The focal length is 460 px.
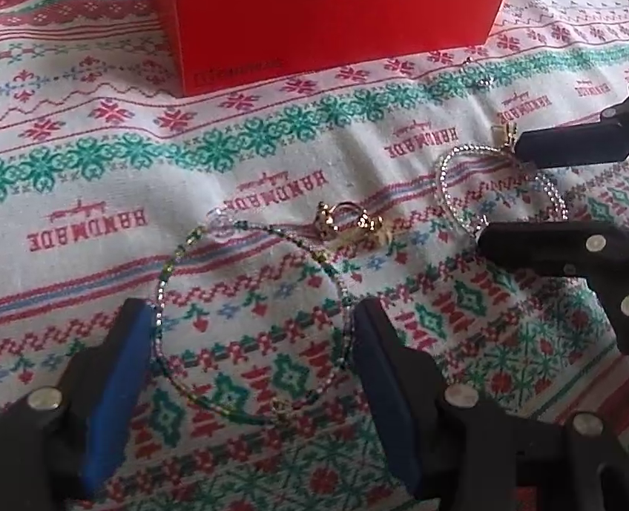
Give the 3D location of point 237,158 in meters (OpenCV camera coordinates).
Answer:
(-0.029, -0.036, 0.167)

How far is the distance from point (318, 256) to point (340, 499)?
7.8cm

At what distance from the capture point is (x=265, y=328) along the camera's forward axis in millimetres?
133

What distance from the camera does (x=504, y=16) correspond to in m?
0.249

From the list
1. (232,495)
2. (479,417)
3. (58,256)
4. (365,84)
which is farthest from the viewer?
(365,84)

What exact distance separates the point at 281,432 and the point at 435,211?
0.321 feet

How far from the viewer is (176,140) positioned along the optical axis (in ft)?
0.542

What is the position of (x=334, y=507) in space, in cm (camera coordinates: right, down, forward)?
(0.7, 6.3, 10.2)

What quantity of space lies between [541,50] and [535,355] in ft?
0.632

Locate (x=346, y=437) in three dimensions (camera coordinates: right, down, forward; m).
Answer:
(0.010, 0.048, 0.115)

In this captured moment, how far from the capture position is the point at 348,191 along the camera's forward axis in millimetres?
168

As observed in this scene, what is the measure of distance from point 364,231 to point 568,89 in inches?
6.46

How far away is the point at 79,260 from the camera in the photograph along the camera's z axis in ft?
0.423

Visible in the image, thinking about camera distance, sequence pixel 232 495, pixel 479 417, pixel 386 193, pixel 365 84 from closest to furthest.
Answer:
pixel 479 417
pixel 232 495
pixel 386 193
pixel 365 84

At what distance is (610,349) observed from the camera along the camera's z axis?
0.444 ft

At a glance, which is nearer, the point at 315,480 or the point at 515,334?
the point at 315,480

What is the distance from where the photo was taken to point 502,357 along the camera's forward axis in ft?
0.451

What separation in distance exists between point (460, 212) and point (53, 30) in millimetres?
209

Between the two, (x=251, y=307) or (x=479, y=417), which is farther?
(x=251, y=307)

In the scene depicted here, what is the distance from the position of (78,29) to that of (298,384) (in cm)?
19.6

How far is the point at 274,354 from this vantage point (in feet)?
0.422

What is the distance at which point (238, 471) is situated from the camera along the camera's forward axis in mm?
106

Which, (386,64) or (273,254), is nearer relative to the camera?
(273,254)
